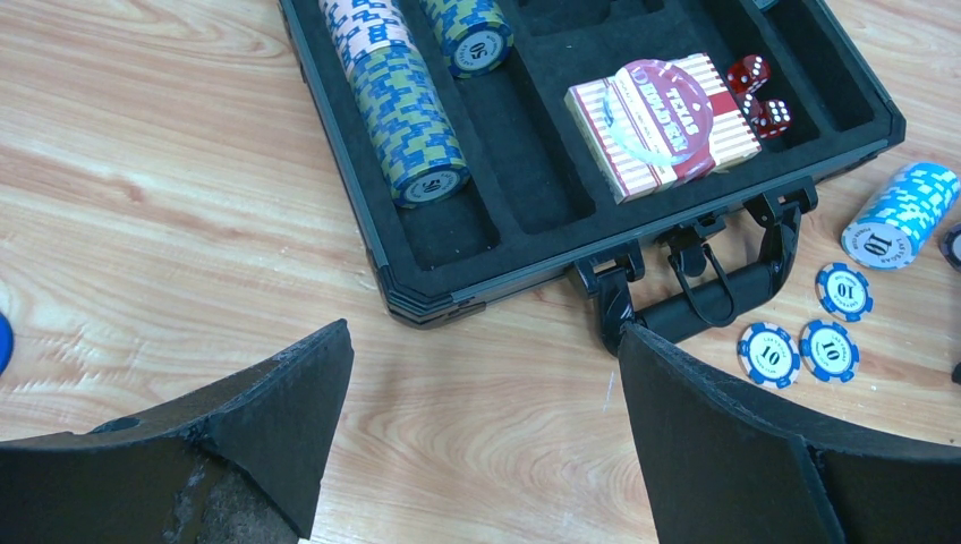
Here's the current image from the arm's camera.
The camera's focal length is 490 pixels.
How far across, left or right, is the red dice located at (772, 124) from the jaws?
Right: 16.8 centimeters.

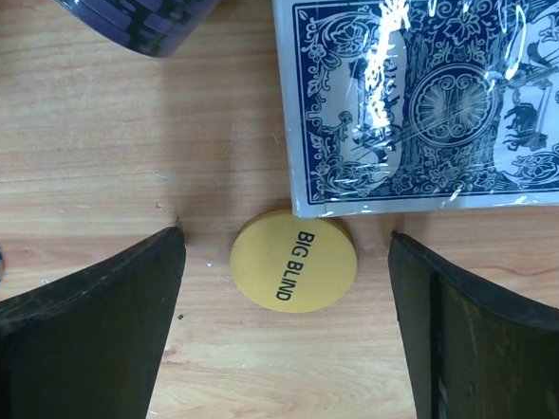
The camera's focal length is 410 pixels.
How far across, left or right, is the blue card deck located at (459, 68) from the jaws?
Right: 4.5 centimeters.

